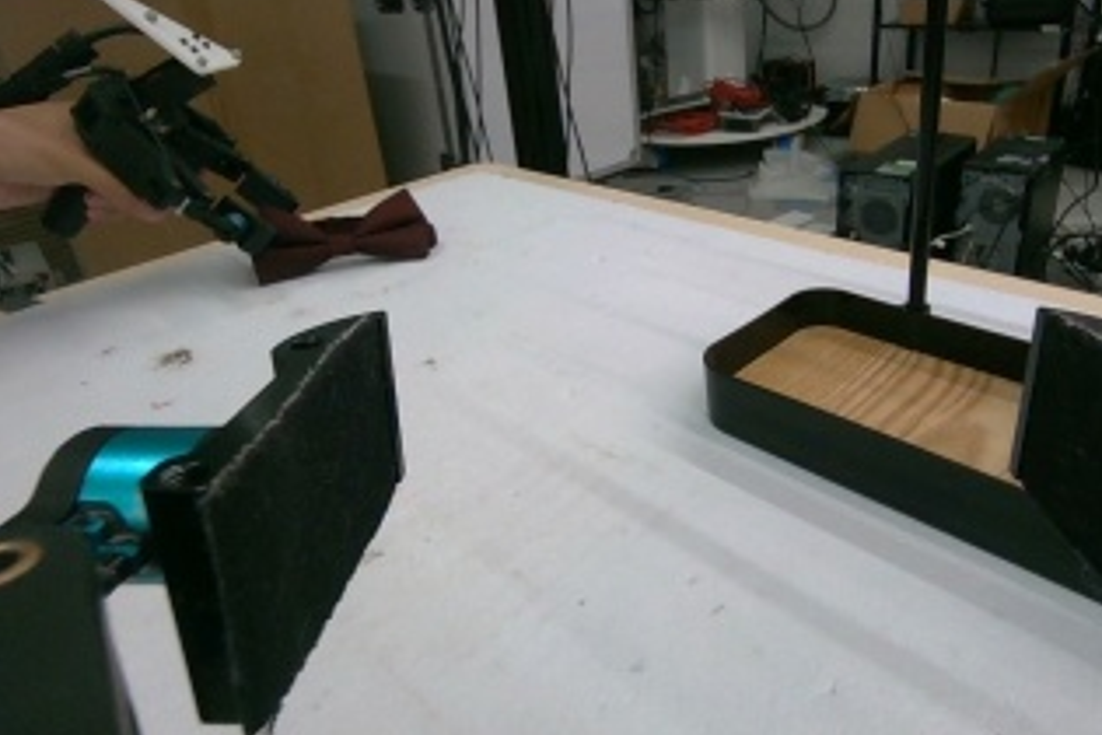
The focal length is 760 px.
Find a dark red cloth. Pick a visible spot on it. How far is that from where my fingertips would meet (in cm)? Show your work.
Where the fingertips would meet: pixel (688, 378), depth ≈ 11.2 cm
Dark red cloth: pixel (393, 236), depth ≈ 54.1 cm
Forward = object depth − fingertip depth = 54.1 − 11.2 = 42.9 cm
Right of the fingertips ≈ -17.5 cm
Down from the fingertips ≈ -6.9 cm
Distance = √(forward² + right² + down²) = √(42.9² + (-17.5)² + (-6.9)²) = 46.8 cm
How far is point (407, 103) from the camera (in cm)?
235.4
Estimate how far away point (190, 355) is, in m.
0.438
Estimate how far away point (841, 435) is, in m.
0.279
